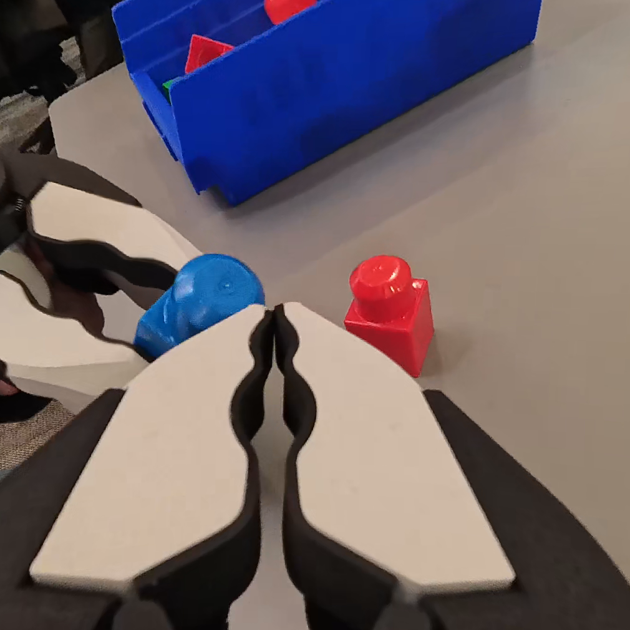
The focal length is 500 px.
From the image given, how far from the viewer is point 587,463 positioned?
0.21 meters

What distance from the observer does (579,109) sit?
348mm

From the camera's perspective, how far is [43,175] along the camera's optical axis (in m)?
0.20

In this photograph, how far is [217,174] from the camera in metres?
0.36

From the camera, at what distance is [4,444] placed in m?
1.28

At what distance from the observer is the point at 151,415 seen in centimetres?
8.5

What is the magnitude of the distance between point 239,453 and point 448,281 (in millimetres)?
226

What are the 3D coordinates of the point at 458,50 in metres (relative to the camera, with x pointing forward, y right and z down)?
(0.385, 0.100, -0.188)

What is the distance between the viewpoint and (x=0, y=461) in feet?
4.08

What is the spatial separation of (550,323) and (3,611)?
0.25 m

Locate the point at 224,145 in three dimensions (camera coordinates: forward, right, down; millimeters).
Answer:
(343, -63, -113)

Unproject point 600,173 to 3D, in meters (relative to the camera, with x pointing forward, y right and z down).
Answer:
(0.307, 0.161, -0.079)

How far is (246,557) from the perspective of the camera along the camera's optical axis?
0.07 metres

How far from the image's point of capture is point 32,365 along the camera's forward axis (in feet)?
0.49
